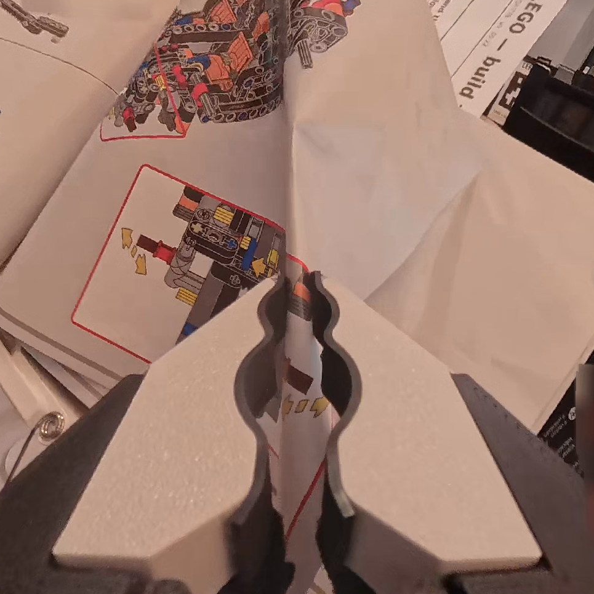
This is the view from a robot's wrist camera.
Q: Ranking the surface at <331, 170> and the surface at <92, 154> by distance from the camera, which comes out farther?
A: the surface at <92, 154>
Q: Estimate the true distance between the surface at <524, 129> and the surface at <331, 170>. I need it in centimeters.
A: 90.3 cm
Q: Is the separation between the surface at <20, 333> and the camera under 15 cm? (Y/N)
A: N
Q: Which object lies further away from the lens, the surface at <524, 129> or the surface at <356, 511>?
A: the surface at <524, 129>
Q: Length of the straight line joining the surface at <356, 511> and the surface at <92, 154> (centimeters)?
A: 20.8 cm
